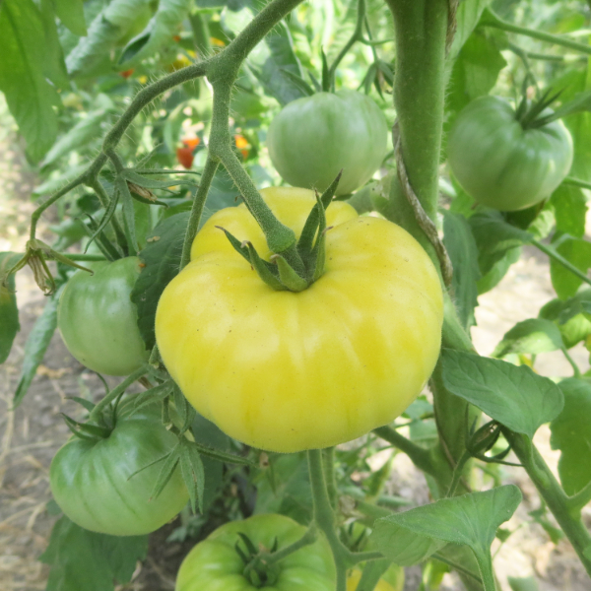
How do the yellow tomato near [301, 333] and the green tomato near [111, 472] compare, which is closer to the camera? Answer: Looks like the yellow tomato.
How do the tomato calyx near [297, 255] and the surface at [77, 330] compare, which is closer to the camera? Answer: Looks like the tomato calyx near [297, 255].
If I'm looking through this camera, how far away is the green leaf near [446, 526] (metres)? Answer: Maybe 0.257 metres.
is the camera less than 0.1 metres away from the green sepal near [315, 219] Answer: No.
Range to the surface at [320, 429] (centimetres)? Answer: That's 24.0 centimetres.
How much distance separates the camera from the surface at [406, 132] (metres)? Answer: Depth: 0.316 metres.
